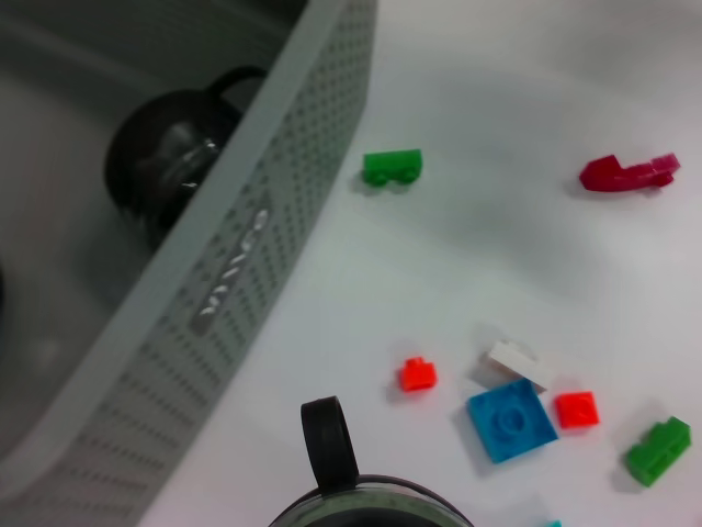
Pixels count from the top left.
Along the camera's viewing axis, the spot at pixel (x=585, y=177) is 36.7 centimeters out.
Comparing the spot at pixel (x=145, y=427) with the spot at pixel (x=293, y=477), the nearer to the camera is the spot at pixel (x=145, y=427).
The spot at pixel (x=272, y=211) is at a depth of 25.8 centimeters.
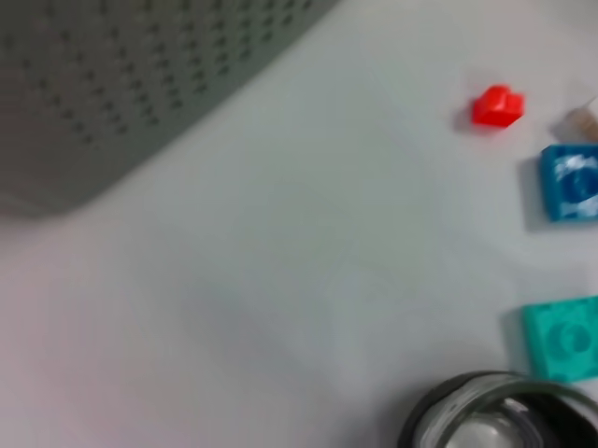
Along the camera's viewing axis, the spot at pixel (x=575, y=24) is 25.9 centimeters out.
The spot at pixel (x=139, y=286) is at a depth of 22.3 centimeters.
